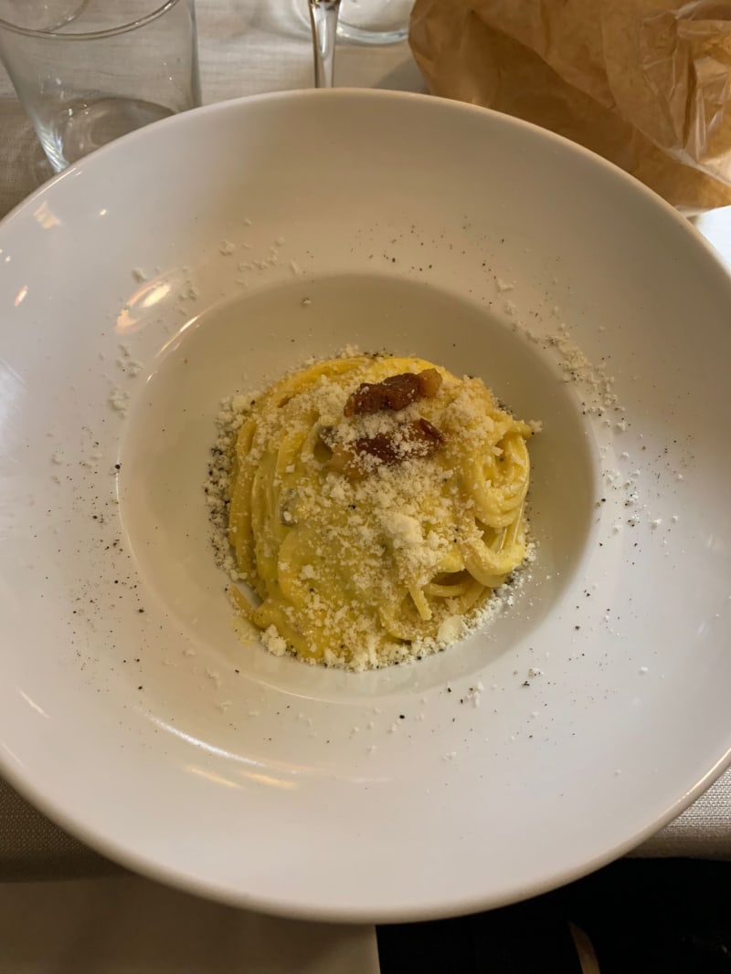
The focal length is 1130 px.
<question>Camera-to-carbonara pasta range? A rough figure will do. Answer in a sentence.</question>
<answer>The distance from the camera to the carbonara pasta is 38 cm.</answer>
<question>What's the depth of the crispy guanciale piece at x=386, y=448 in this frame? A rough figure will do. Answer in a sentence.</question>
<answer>Measured from the camera, the crispy guanciale piece at x=386, y=448 is 39 cm away.</answer>
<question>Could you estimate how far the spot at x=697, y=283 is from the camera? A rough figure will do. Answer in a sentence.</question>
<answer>Along the camera's viewing axis, the spot at x=697, y=283 is 38 cm out.</answer>
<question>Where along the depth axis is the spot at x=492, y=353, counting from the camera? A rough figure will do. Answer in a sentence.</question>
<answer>From the lens, the spot at x=492, y=353 is about 42 cm away.</answer>
